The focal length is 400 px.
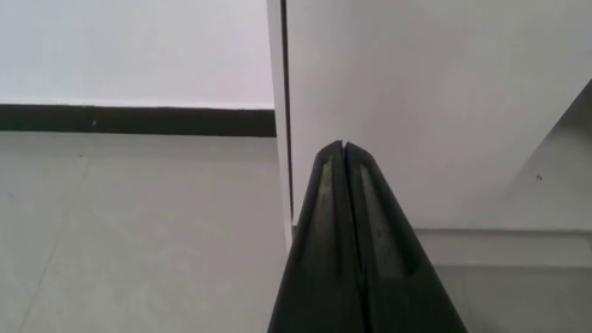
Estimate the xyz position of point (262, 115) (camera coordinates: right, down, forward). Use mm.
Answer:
(-65, -99, 762)

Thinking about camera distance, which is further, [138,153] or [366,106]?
[138,153]

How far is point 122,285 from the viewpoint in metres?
0.65

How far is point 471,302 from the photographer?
2.072 ft

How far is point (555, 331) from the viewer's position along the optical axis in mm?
600

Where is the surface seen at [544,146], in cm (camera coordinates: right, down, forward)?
(39.5, -3.2, 60.3)

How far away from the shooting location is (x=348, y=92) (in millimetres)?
350

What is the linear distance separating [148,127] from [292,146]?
490 millimetres

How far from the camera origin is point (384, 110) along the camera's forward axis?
36.6 centimetres

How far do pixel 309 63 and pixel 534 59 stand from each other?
0.610 feet

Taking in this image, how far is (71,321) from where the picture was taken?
0.62 meters

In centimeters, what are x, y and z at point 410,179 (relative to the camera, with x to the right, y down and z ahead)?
(13.4, 1.5, 45.4)

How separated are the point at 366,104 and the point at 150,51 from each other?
457mm

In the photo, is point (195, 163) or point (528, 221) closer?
point (528, 221)

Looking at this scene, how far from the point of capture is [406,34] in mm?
301

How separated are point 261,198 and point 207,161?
14.0 cm

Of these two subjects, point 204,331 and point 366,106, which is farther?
point 204,331

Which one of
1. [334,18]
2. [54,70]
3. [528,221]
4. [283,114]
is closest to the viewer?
[334,18]

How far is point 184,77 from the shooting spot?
27.81 inches

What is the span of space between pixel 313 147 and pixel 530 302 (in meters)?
0.50

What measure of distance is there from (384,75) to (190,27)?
16.10 inches

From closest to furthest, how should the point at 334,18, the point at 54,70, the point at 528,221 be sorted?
the point at 334,18, the point at 528,221, the point at 54,70

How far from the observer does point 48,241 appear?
27.22 inches
